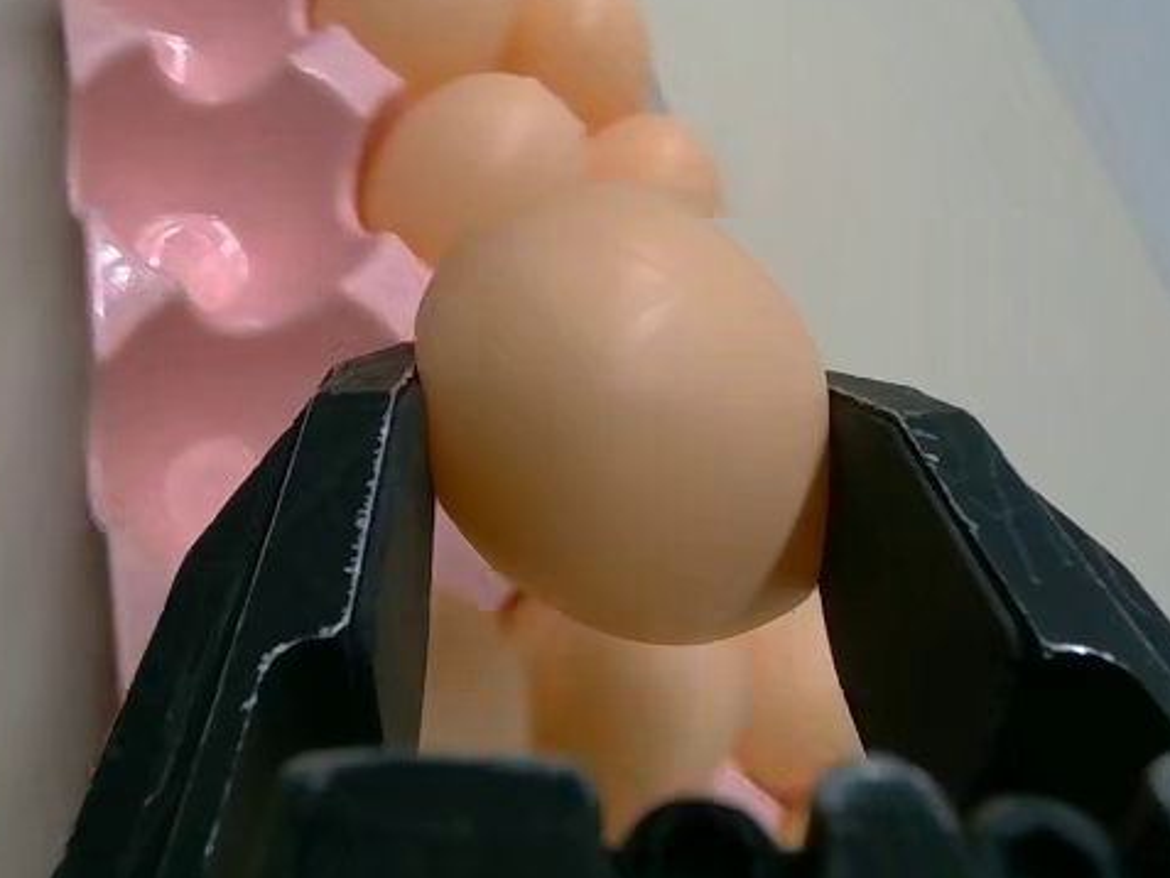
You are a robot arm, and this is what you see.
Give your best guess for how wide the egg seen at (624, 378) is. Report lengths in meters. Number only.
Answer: 0.036
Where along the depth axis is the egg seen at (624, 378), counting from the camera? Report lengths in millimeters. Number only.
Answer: 80
